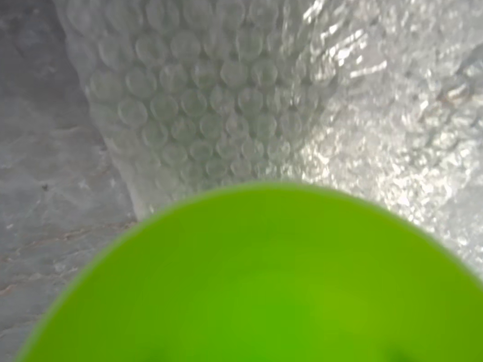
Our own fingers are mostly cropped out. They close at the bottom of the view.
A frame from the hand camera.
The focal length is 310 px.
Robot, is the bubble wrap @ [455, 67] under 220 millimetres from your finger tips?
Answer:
yes
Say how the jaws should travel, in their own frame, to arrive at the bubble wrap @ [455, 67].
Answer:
72 millimetres to the right / 72 millimetres up / 62 millimetres forward
